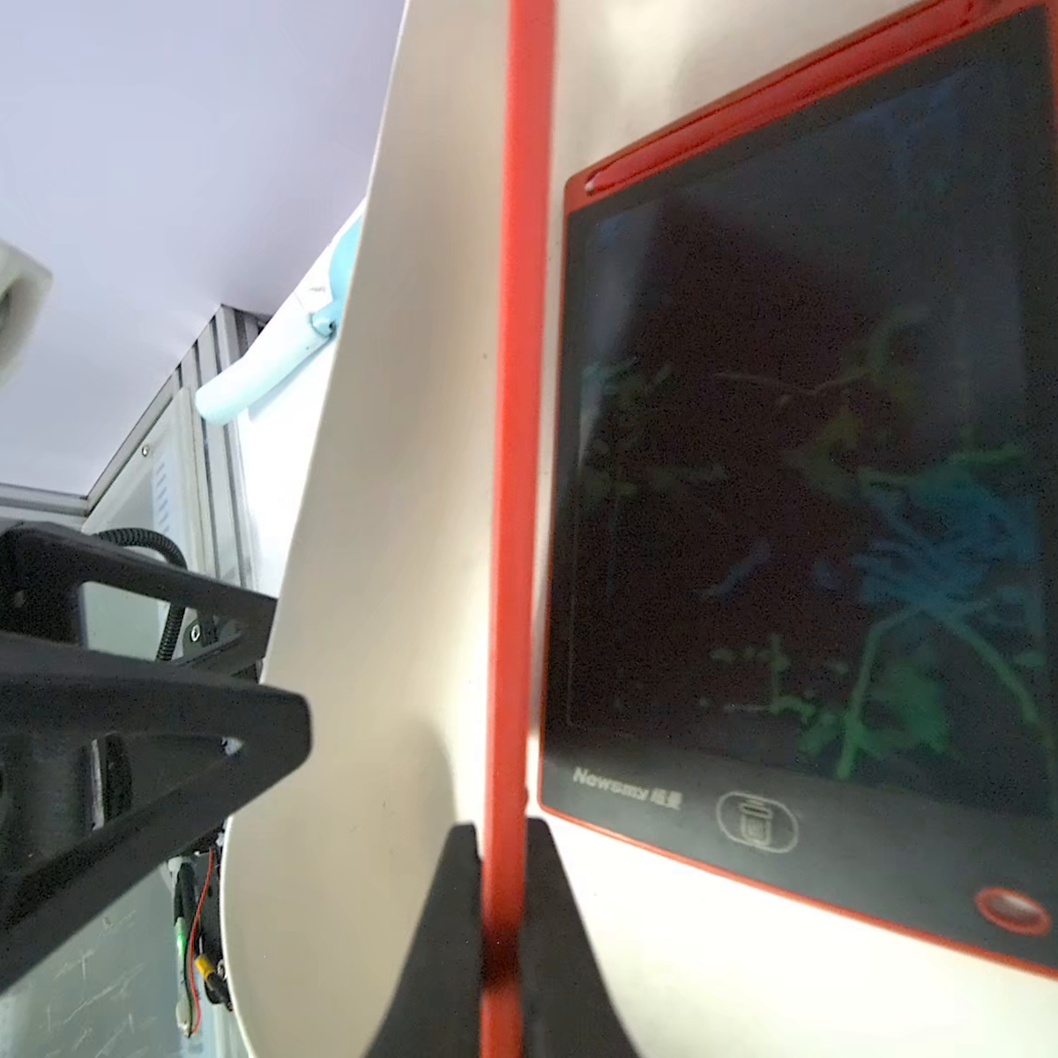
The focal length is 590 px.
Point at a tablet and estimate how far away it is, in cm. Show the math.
Pixel: (840, 714)
Endpoints: (770, 78), (850, 914)
Apparent span = √((850 − 770)² + (914 − 78)²) = 840 px
Real span ≈ 21.5 cm
Depth = focal length × real span / apparent span = 590 × 21.5 / 840 = 15.1 cm
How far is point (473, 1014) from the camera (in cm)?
6.2
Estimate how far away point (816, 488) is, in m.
0.155
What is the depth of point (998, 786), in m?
0.127
